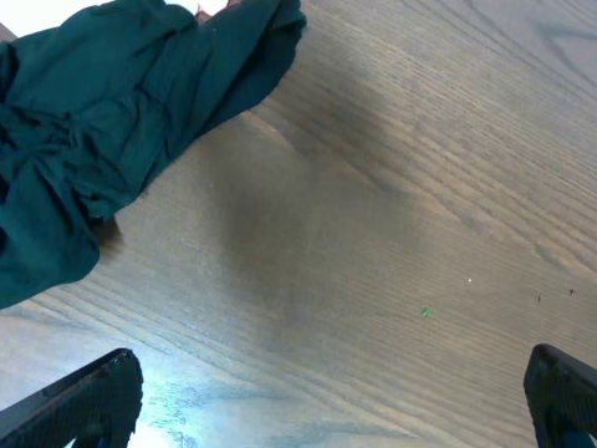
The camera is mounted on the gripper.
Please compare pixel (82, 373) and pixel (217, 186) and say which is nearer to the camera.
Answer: Pixel (82, 373)
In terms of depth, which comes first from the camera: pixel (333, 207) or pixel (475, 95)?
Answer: Pixel (333, 207)
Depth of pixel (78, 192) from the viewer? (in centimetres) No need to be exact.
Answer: 26cm
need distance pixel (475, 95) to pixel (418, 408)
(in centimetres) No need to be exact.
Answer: 29cm
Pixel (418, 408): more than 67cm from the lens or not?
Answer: No
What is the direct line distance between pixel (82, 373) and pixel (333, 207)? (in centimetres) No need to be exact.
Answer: 27cm
